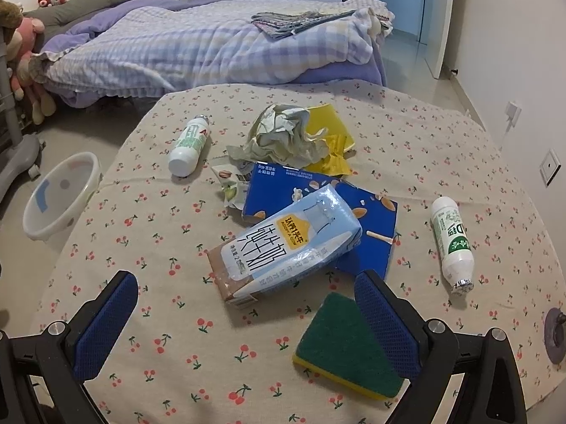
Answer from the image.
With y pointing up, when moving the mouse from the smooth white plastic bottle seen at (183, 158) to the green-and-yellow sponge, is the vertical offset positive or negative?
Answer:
Negative
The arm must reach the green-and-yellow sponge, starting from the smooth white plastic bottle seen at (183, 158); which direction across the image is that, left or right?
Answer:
Right
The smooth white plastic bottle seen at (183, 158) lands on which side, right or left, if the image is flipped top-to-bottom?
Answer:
Left
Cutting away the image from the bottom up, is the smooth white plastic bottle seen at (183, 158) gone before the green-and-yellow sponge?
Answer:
No
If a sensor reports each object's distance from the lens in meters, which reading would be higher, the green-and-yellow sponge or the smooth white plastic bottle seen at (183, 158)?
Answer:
The smooth white plastic bottle
